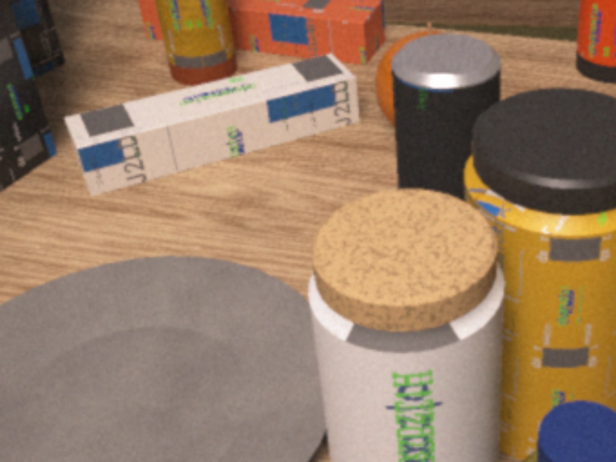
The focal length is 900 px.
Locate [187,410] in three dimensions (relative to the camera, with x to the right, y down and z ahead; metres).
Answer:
(-0.054, 0.083, 0.437)

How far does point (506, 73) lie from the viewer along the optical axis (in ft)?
2.233

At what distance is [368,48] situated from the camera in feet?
2.322

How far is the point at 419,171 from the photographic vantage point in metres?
0.438

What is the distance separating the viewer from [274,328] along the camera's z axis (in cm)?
46.3

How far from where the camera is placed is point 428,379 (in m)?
0.300

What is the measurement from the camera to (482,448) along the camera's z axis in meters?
0.337

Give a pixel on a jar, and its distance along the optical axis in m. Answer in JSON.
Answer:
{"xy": [410, 365], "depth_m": 0.296}

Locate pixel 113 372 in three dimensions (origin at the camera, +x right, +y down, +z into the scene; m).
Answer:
(-0.092, 0.068, 0.464)

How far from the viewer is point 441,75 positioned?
0.405 metres

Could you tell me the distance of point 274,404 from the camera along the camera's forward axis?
425mm

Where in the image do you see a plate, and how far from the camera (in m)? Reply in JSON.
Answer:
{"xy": [100, 428], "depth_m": 0.435}

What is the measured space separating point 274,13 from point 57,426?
0.389m
